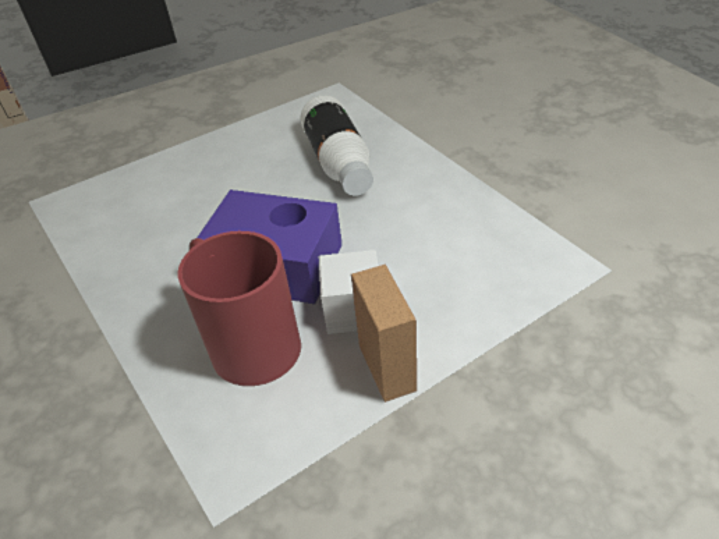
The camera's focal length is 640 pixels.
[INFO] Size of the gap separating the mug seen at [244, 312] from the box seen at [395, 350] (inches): 2
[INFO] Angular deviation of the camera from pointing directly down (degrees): 47
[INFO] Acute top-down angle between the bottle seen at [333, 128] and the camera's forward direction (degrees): 13
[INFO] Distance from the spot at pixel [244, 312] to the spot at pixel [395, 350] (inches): 4
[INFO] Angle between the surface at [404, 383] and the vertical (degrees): 0
